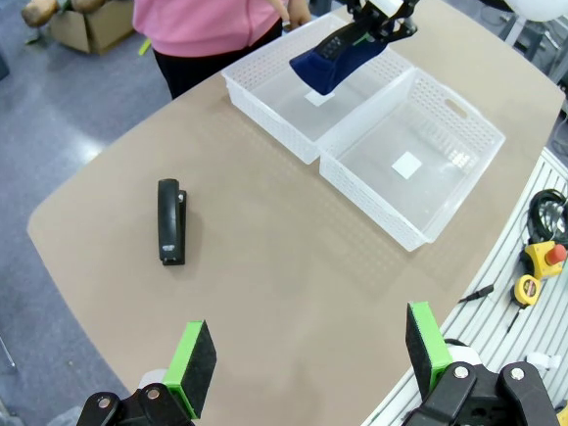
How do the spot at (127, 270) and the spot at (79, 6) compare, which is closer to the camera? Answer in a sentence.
Of the spot at (127, 270) and the spot at (79, 6), the shallower in depth is the spot at (127, 270).
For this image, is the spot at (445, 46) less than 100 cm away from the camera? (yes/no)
yes
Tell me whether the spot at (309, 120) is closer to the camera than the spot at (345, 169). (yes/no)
no
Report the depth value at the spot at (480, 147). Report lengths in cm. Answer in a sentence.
The distance from the camera to the spot at (480, 147) is 59.7 cm.
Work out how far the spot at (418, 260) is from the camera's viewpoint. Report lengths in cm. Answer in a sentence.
The spot at (418, 260) is at a depth of 51.8 cm.
